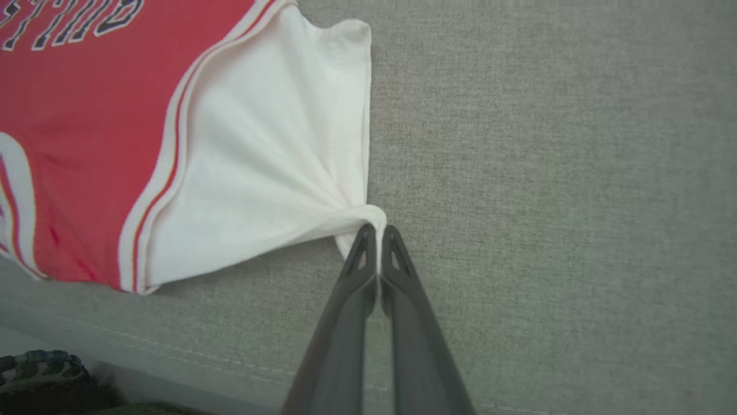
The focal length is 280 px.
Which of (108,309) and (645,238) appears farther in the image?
(108,309)

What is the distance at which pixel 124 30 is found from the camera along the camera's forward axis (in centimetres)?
15.8

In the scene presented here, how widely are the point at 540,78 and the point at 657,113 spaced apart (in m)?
0.05

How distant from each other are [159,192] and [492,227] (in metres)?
0.15

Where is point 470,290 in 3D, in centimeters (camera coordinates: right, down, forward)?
(4.3, 3.5, 11.7)

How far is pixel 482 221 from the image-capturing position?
0.396 ft

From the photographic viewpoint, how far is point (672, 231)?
0.367 feet

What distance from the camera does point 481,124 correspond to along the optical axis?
12.6cm

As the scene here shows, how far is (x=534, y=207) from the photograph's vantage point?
11.9cm

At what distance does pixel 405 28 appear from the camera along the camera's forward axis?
0.14 metres

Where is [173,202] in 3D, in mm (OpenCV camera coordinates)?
(-91, -2, 130)

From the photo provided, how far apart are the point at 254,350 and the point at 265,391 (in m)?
0.02

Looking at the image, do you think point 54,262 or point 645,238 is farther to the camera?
point 54,262

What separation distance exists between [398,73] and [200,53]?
10.3 cm

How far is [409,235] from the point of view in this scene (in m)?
0.12

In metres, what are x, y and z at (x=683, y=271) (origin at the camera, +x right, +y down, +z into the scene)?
(0.130, 0.026, 0.109)

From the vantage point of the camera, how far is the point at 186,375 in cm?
12.8

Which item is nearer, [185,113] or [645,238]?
[645,238]

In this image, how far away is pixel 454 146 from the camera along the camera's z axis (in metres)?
0.13

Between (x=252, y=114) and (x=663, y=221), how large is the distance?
18.6 cm

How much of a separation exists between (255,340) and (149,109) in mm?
127
